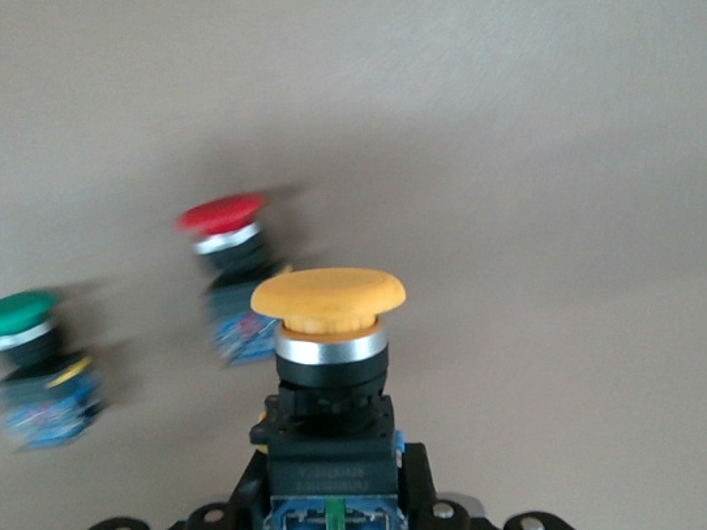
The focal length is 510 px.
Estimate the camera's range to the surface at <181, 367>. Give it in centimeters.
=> Depth: 29.4 centimeters.
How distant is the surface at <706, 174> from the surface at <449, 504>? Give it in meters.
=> Looks like 0.234 meters.
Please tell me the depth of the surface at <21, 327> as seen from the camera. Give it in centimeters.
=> 25.8 centimeters or so.
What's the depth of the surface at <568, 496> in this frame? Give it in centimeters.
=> Somewhere near 31.1 centimeters.
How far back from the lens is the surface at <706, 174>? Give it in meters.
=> I'd say 0.252 meters.
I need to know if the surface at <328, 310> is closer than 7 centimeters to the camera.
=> No
